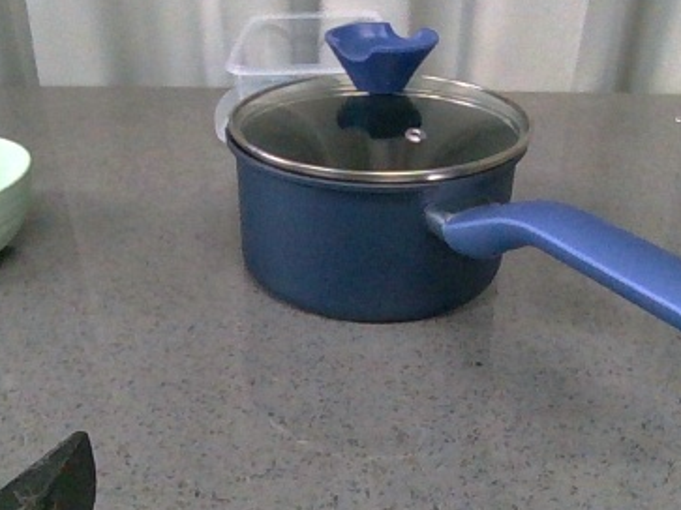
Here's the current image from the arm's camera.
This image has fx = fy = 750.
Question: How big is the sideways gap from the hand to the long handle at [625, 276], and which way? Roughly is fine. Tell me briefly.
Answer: 0.10 m to the right.

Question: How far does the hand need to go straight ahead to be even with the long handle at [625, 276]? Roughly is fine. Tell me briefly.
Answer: About 0.15 m, forward only.

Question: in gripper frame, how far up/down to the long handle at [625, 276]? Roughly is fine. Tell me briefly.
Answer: Move 0.06 m down.

